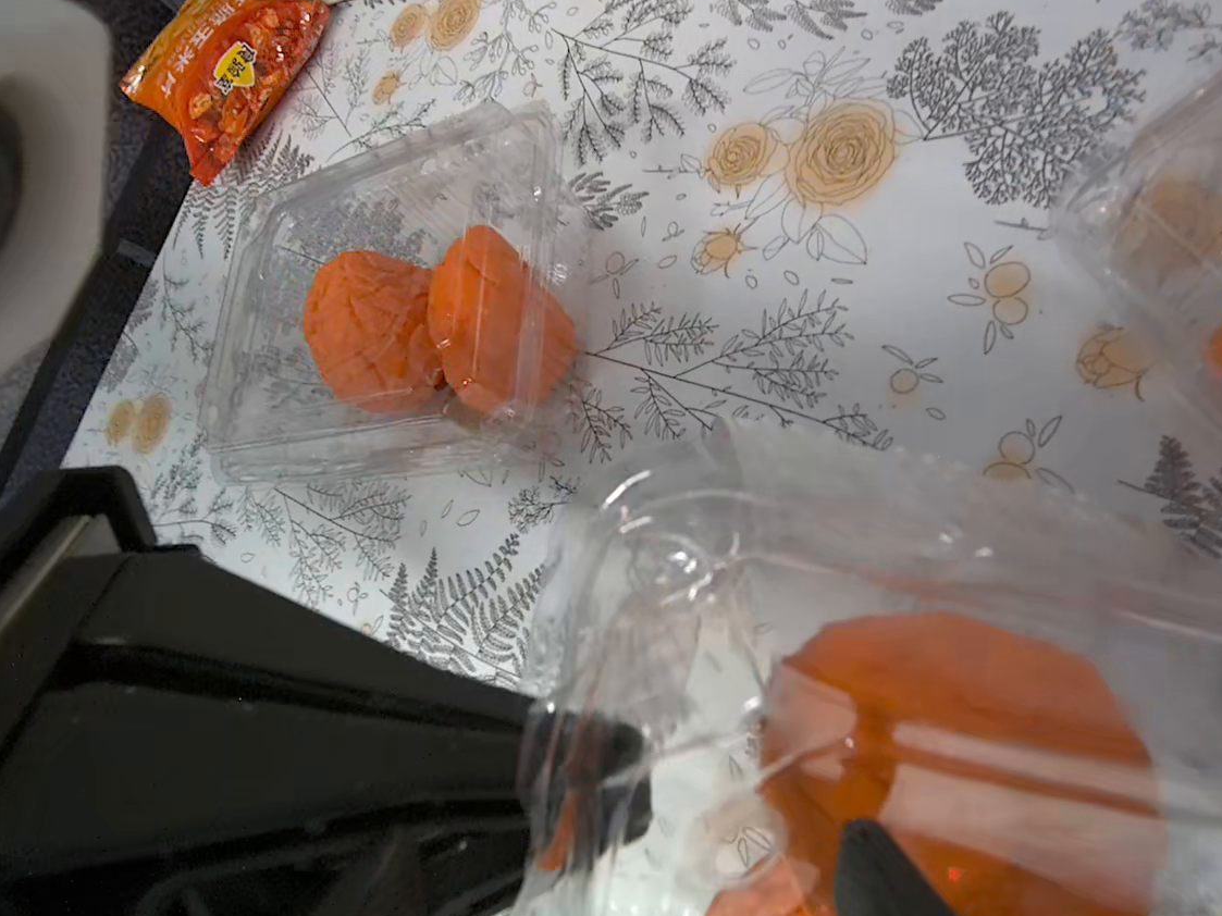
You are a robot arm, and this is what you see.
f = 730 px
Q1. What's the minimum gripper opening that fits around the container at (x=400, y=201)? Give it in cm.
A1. roughly 15cm

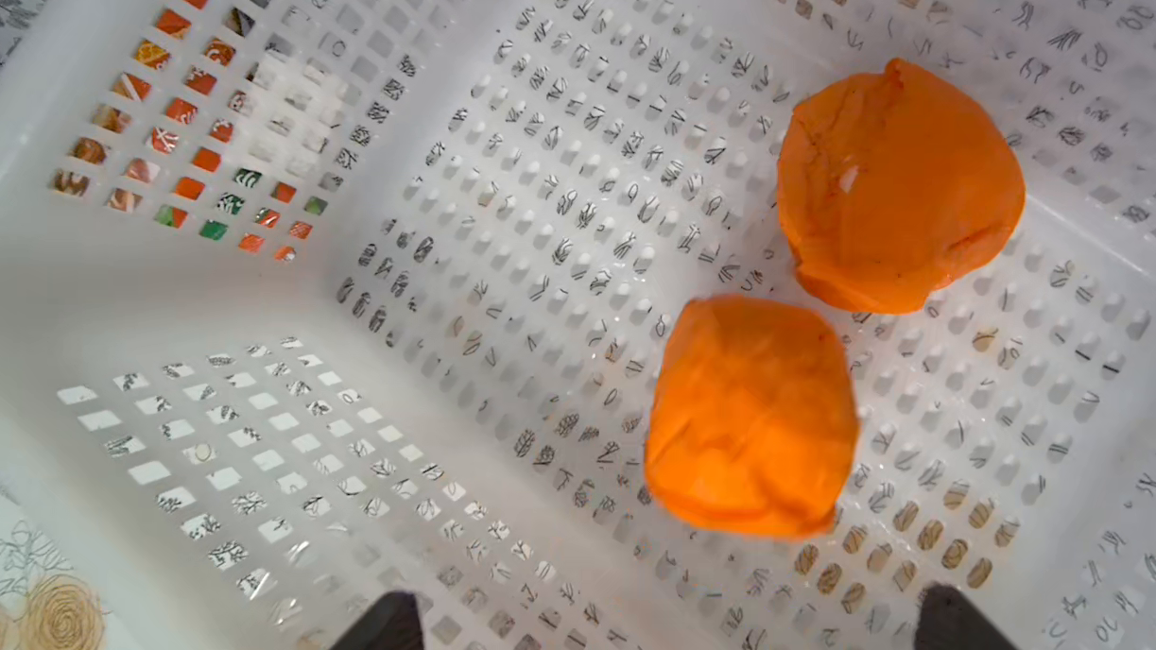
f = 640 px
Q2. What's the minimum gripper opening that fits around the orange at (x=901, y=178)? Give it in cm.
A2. roughly 7cm

